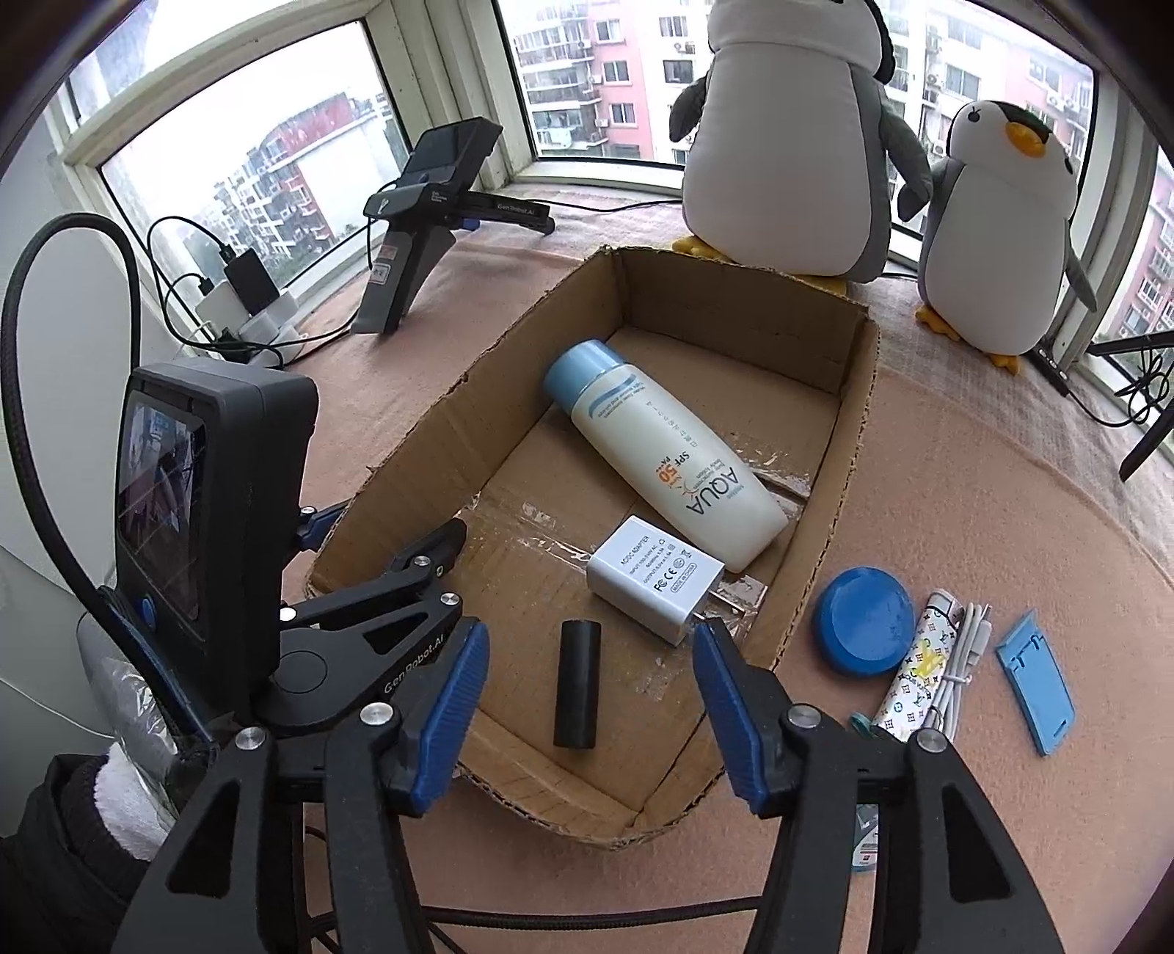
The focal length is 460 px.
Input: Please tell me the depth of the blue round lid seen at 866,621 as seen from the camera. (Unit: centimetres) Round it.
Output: 16 cm
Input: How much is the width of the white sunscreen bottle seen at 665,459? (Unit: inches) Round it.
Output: 2 in
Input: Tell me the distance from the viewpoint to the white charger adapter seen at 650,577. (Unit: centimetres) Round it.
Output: 17 cm
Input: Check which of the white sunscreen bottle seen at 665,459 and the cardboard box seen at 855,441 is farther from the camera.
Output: the white sunscreen bottle
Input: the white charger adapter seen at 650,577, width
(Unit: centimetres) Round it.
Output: 5 cm
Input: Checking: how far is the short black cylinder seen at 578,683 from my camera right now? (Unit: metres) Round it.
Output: 0.17 m
